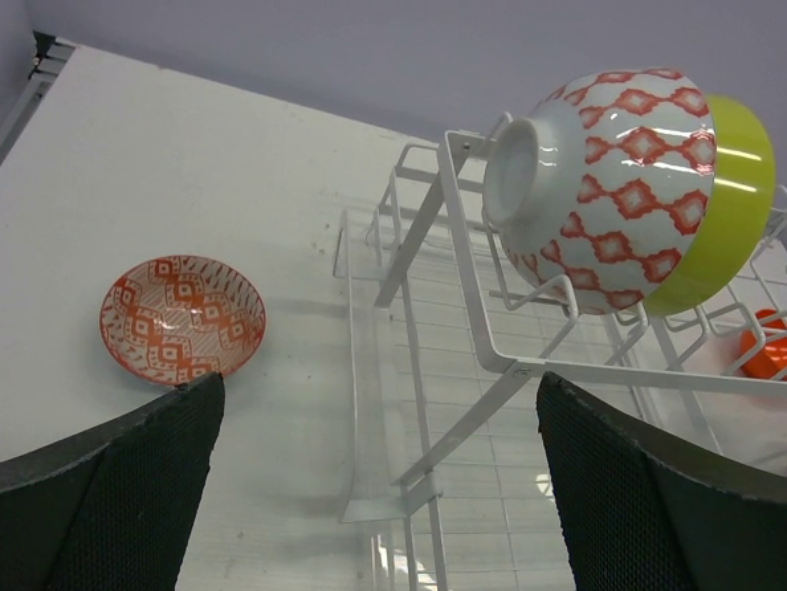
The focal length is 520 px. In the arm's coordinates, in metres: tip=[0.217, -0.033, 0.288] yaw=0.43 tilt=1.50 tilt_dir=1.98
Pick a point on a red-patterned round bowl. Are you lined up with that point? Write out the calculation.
Red-patterned round bowl: at (180, 317)
Where the gripper would land if lowered straight down: (265, 588)
Error right in the image: about -0.104 m
Error up in the image: about 0.197 m
Image right, in the arm's axes = (cos(yaw), sin(yaw)) = (cos(0.43), sin(0.43)) = (0.909, 0.417)
Image up, in the arm's axes = (-sin(yaw), cos(yaw)) = (-0.417, 0.909)
Move = error right * image right + error up * image up = -0.104 * (0.909, 0.417) + 0.197 * (-0.417, 0.909) = (-0.177, 0.136) m
Target = tip + move = (0.217, -0.033) + (-0.177, 0.136) = (0.040, 0.103) m
Length of the move = sqrt((-0.177)^2 + 0.136^2) = 0.223 m
Lined up (within 0.02 m)? 0.223 >= 0.02, so no
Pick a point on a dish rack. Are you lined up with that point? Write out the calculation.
Dish rack: at (455, 338)
Where the gripper would land if lowered straight down: (265, 588)
Error right in the image: about 0.154 m
Error up in the image: about 0.241 m
Image right, in the arm's axes = (cos(yaw), sin(yaw)) = (cos(0.43), sin(0.43)) = (0.909, 0.417)
Image up, in the arm's axes = (-sin(yaw), cos(yaw)) = (-0.417, 0.909)
Move = error right * image right + error up * image up = 0.154 * (0.909, 0.417) + 0.241 * (-0.417, 0.909) = (0.039, 0.283) m
Target = tip + move = (0.217, -0.033) + (0.039, 0.283) = (0.256, 0.250) m
Length of the move = sqrt(0.039^2 + 0.283^2) = 0.286 m
Lined up (within 0.02 m)? 0.286 >= 0.02, so no
